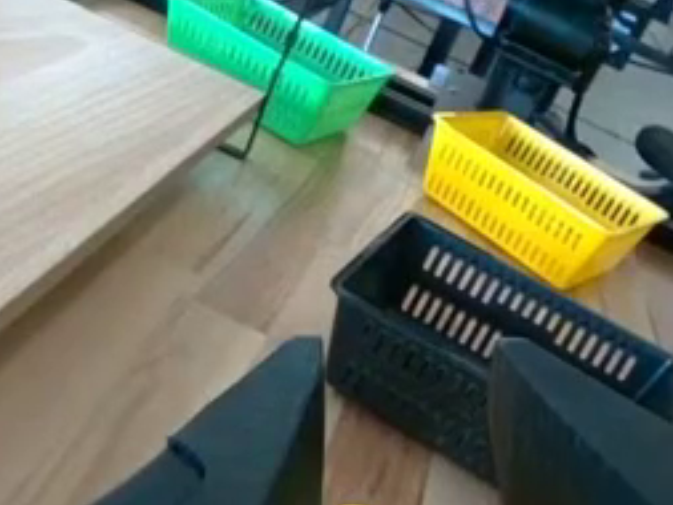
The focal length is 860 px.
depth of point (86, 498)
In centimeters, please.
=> 28.4 centimeters
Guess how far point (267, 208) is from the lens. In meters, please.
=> 0.507 meters
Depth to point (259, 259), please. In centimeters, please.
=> 45.5 centimeters
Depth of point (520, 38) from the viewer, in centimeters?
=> 71.6 centimeters
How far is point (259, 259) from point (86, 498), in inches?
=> 7.6 inches
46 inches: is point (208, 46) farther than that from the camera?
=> no
